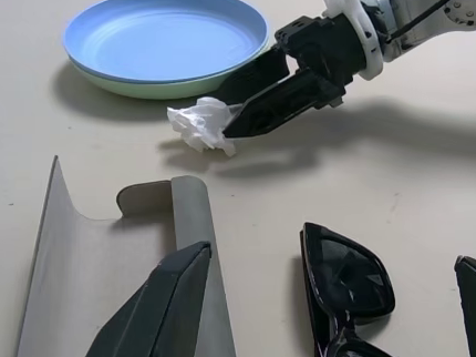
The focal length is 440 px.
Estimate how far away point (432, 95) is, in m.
0.403
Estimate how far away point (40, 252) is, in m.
0.201
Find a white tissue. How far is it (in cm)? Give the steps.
Position in the image: (200, 124)
Opposite edges: (197, 100), (203, 150)
Span in pixels = √((203 - 197)² + (150 - 100)²) = 50 px
True span ≈ 3.8 cm
Distance from the camera = focal length × true span / span in pixels = 440 × 3.8 / 50 = 33.4 cm
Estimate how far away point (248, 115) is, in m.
0.318
